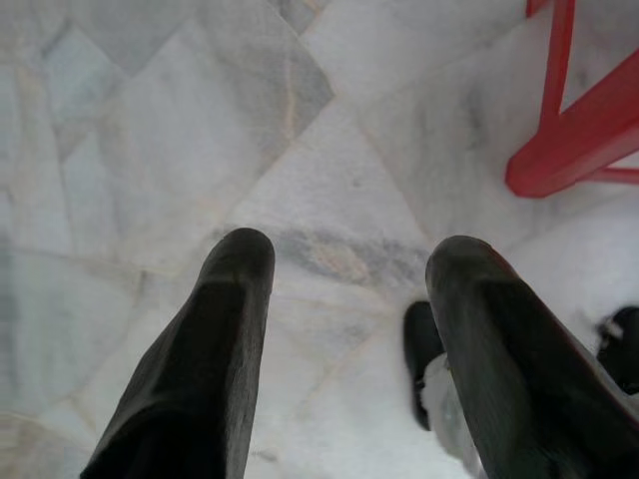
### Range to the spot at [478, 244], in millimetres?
Around 95 millimetres

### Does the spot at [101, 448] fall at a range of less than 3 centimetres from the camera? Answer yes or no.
No

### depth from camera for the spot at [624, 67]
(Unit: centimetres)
Around 37.4 centimetres

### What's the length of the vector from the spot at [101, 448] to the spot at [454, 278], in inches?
Around 2.8 inches

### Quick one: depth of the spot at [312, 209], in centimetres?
Around 69.0 centimetres

